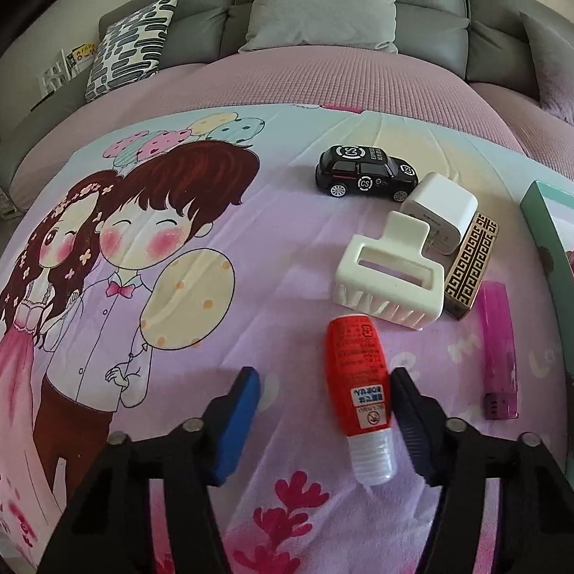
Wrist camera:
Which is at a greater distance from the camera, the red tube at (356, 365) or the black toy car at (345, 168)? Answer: Out of the red tube at (356, 365) and the black toy car at (345, 168), the one further from the camera is the black toy car.
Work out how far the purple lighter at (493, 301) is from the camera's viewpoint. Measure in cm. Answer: In this image, the depth of the purple lighter at (493, 301) is roughly 13.4 cm.
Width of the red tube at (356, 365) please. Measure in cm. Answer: The span of the red tube at (356, 365) from edge to edge is 2.4 cm.
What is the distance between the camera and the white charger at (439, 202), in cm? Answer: The camera sees the white charger at (439, 202) at a depth of 14.4 cm.
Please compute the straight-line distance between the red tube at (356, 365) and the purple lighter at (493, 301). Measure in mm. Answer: The 3D distance between the red tube at (356, 365) and the purple lighter at (493, 301) comes to 92 mm.
